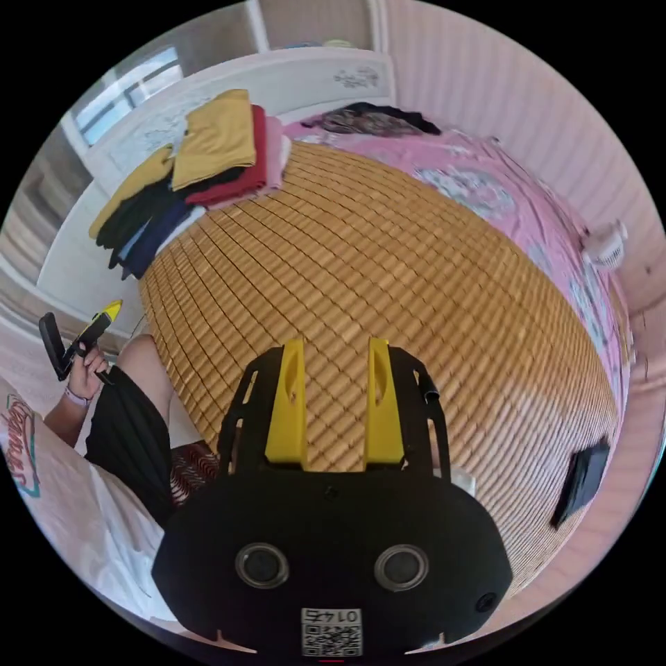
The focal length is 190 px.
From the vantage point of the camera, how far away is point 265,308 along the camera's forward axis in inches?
13.79

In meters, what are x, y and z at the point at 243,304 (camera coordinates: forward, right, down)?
(0.357, -0.181, -0.071)

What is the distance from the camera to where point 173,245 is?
0.447 meters

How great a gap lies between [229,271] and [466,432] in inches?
22.41

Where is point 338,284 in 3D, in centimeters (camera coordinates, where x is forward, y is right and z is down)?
(35.4, 0.5, -10.5)

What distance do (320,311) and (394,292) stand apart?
0.140 m

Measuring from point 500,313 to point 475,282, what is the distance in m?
0.084

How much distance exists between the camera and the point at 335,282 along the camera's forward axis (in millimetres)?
355

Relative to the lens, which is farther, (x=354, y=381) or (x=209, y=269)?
(x=209, y=269)

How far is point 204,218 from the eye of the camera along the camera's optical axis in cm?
46.1

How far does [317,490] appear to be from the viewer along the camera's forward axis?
4.4 centimetres

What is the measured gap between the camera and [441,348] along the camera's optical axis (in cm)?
31.0

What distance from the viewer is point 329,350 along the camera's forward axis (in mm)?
321

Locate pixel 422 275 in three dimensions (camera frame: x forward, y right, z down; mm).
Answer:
(350, 173, -127)

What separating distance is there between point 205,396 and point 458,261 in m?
0.585

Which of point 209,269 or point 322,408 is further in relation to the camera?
point 209,269

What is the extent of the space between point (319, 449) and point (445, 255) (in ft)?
1.472

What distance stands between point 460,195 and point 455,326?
46.6 cm

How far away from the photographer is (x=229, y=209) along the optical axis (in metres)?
0.459

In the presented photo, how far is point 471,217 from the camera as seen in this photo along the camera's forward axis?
39.4 centimetres

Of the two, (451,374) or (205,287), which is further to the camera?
(205,287)
